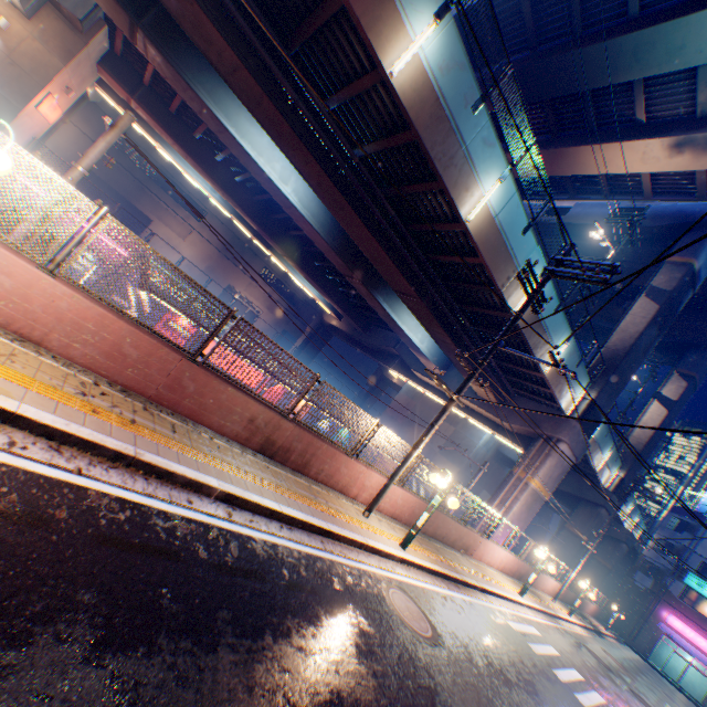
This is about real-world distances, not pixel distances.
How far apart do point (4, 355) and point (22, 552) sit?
3.04 metres

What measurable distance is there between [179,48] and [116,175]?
3312 centimetres

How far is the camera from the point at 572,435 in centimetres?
2078

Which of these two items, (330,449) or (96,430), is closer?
(96,430)

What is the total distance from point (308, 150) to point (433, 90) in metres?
4.34

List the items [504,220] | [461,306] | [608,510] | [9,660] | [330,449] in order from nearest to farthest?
[9,660], [330,449], [504,220], [461,306], [608,510]

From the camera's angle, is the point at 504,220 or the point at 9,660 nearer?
the point at 9,660

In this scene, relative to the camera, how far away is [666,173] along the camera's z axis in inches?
848

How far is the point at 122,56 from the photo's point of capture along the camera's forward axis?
20734 mm

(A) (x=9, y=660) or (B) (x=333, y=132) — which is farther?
(B) (x=333, y=132)

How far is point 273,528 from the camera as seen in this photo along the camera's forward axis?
6074 millimetres

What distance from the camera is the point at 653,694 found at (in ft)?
64.8

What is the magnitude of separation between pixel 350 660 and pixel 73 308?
6371 millimetres

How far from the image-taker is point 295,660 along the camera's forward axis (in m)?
3.91

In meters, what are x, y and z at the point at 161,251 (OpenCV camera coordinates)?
(-23.52, -12.54, 43.38)

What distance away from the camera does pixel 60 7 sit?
1636cm

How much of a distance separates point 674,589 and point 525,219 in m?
45.9

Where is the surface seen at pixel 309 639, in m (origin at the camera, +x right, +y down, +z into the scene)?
(-0.54, 3.52, 4.36)

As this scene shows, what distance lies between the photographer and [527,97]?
851 inches

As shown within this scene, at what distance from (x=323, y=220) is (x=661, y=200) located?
22170 mm

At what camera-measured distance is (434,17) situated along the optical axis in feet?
30.0

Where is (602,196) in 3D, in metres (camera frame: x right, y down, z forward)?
(17.91, -11.32, 25.42)

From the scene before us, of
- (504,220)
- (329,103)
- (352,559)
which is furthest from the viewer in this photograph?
(504,220)
